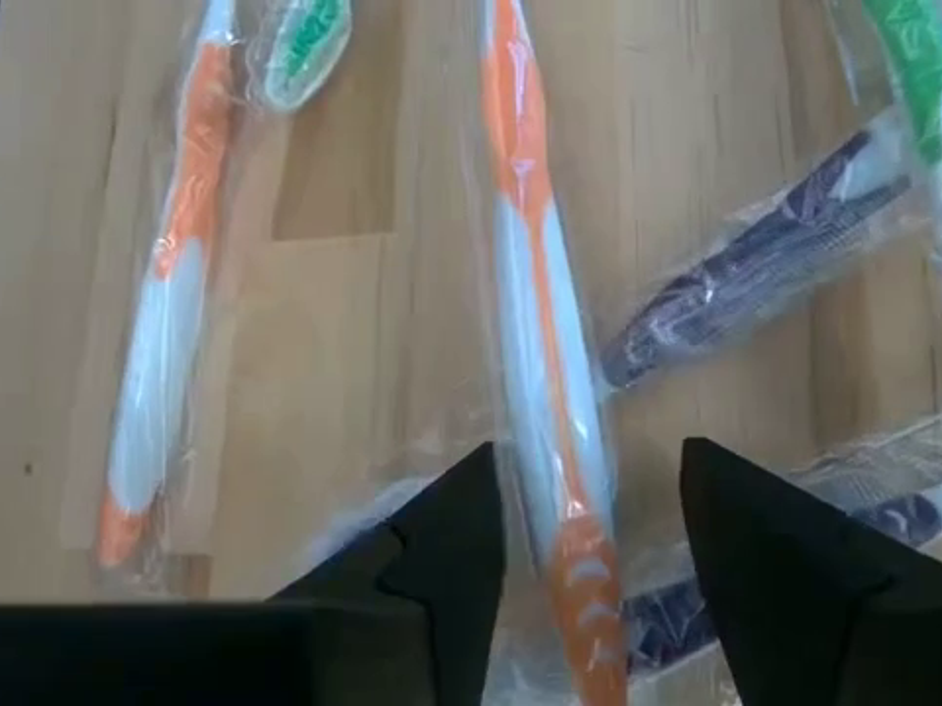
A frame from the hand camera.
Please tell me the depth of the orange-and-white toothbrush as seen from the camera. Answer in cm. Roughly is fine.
It's roughly 10 centimetres from the lens.
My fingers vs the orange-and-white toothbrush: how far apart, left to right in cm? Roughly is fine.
Roughly 1 centimetre to the left for the orange-and-white toothbrush.
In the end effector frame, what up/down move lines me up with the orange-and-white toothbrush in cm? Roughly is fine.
The orange-and-white toothbrush is 2 centimetres up.
